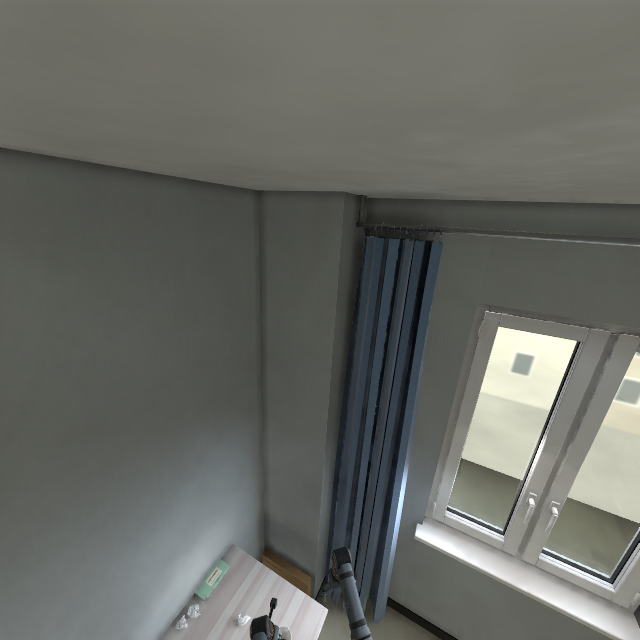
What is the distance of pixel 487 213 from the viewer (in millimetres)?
1109

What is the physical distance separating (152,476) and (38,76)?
3.864 feet

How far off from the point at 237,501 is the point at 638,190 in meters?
1.980

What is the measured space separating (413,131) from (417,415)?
4.662ft

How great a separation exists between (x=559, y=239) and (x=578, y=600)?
1.722 m

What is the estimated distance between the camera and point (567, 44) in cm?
15.6

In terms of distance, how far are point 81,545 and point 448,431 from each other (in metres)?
1.536

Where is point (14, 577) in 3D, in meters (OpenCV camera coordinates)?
(-0.777, 0.655, 0.727)

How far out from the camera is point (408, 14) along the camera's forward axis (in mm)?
140

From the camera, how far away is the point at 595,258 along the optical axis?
1001 mm

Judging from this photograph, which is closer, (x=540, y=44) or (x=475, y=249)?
(x=540, y=44)

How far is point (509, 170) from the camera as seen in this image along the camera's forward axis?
0.504 metres

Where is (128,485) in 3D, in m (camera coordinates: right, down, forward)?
(-0.645, 0.557, 0.961)

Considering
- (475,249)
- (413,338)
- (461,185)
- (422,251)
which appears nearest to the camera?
(461,185)

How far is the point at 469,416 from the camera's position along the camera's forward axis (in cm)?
140.4

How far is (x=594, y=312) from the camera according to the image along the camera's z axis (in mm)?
1043

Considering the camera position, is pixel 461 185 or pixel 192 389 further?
pixel 192 389

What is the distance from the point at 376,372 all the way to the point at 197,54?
1.253 m

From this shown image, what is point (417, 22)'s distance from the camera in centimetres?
14.6

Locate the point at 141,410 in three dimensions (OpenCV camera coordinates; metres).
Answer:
(-0.593, 0.300, 0.948)

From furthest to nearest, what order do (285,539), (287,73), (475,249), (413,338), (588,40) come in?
(285,539) → (413,338) → (475,249) → (287,73) → (588,40)

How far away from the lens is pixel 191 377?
43.69 inches

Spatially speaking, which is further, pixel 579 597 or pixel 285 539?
pixel 285 539
